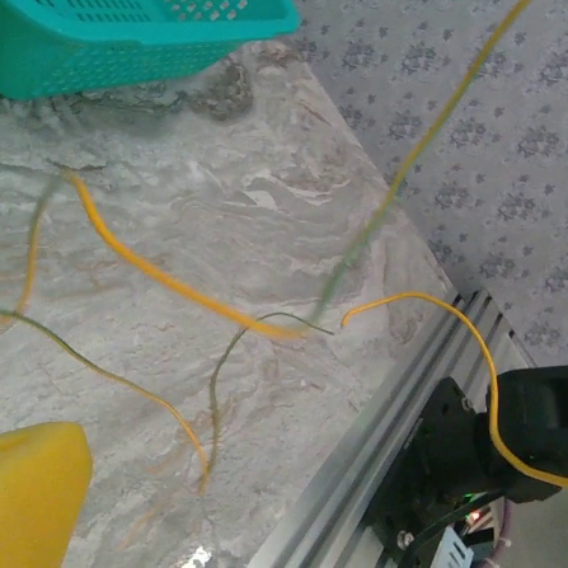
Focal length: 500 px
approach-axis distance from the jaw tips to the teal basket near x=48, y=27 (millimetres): 193
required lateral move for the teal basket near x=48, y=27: left
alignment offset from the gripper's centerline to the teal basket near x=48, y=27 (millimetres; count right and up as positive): (-138, 72)
